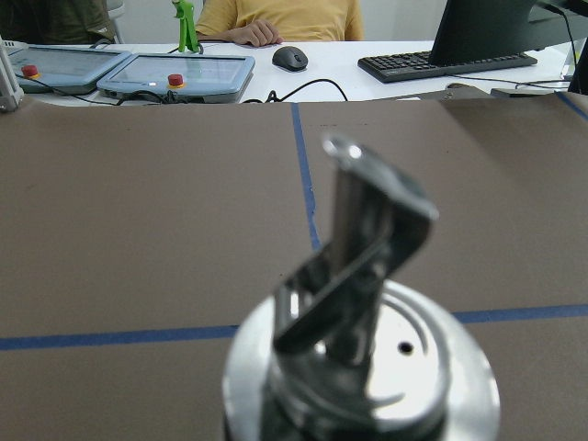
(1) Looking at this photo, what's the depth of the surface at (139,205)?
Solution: about 41.2 centimeters
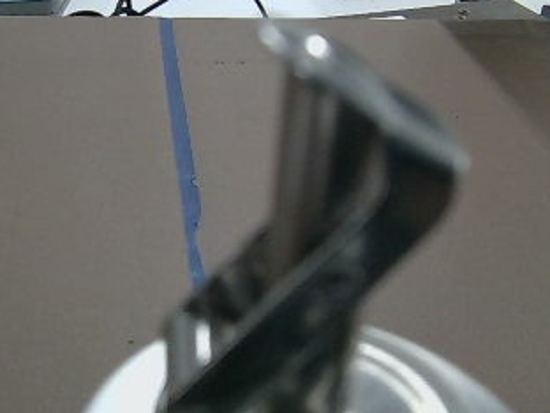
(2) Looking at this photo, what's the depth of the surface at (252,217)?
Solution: about 41.3 centimeters
